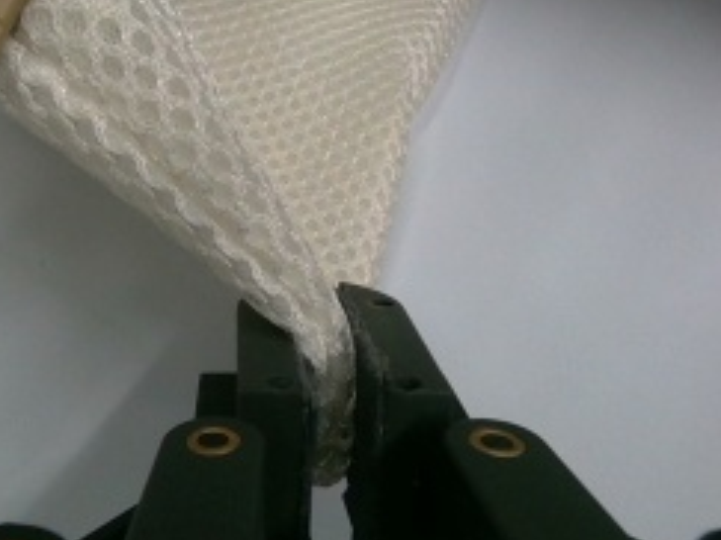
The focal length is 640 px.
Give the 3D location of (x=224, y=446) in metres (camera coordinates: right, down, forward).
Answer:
(-0.015, 0.020, 0.069)

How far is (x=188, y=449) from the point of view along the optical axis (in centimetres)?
6.7

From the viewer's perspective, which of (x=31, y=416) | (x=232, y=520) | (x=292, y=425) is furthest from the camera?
(x=31, y=416)

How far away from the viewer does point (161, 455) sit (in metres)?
0.066

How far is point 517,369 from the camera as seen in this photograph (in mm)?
170

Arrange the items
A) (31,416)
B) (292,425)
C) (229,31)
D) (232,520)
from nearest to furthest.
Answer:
(232,520) < (292,425) < (31,416) < (229,31)

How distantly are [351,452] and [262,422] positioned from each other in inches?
0.75

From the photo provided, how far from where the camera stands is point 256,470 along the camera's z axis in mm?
65

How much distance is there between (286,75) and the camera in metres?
0.180

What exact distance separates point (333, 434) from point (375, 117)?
0.111 m

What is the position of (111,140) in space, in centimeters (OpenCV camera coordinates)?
(-3.4, -1.8, 8.4)

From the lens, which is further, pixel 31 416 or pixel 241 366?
pixel 31 416

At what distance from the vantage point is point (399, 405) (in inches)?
3.07

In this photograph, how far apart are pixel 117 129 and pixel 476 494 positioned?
64 millimetres

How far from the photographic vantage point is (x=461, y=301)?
6.95 inches

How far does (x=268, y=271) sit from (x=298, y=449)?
0.026 metres

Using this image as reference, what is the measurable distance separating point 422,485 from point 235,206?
45 mm

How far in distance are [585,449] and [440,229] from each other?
67 mm

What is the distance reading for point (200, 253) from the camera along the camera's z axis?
0.091 m

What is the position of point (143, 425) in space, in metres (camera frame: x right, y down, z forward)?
(-0.049, 0.036, 0.140)

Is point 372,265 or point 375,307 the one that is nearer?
point 375,307

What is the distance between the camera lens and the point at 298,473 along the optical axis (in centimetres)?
7.8

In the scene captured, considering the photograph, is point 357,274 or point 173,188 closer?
point 173,188
